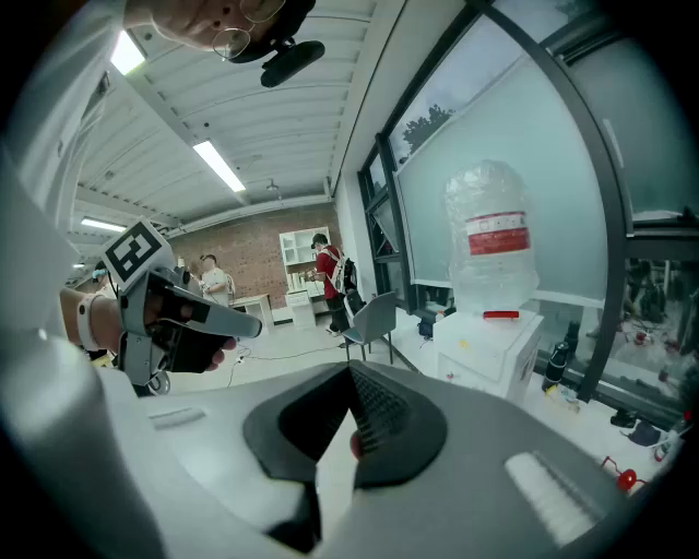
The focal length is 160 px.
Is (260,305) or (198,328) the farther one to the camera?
(260,305)

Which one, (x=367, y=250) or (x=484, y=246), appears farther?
(x=367, y=250)

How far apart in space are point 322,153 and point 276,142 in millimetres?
757

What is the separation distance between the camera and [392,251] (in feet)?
8.166

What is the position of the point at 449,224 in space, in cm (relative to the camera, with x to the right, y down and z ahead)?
(31.1, -16.7, 44.5)

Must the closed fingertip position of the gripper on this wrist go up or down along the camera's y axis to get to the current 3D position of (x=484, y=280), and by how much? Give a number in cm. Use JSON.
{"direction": "up", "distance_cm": 5.0}

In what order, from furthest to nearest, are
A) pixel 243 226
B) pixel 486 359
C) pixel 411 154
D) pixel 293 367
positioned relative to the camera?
pixel 243 226
pixel 293 367
pixel 411 154
pixel 486 359

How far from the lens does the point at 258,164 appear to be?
2.047m

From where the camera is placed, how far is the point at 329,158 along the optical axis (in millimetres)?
2412

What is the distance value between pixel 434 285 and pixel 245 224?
369.2cm

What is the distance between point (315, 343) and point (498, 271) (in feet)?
7.879

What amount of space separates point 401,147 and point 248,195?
2.959 metres

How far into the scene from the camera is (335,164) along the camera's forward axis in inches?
97.03

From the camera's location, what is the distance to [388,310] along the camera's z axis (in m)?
1.335

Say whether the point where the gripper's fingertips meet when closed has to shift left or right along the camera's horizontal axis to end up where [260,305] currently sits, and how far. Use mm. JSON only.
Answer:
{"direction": "left", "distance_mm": 1629}

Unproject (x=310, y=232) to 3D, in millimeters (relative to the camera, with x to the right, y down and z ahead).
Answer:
(-770, -971, 3292)

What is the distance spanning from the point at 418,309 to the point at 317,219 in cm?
277.0

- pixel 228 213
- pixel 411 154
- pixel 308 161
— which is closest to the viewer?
pixel 411 154

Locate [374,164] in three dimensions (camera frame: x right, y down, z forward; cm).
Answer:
(39.5, -173.2, 217.9)

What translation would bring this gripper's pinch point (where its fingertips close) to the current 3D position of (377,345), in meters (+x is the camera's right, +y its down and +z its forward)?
(0.380, 0.795, 1.881)

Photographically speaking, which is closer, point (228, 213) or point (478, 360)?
point (478, 360)

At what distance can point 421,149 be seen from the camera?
1165 mm

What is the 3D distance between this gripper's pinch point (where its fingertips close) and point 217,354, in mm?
138

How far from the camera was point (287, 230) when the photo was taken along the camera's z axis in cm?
333.8

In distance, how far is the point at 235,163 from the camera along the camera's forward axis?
1834 mm

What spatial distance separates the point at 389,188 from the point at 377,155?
0.784 m

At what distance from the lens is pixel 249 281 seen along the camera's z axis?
3213 millimetres
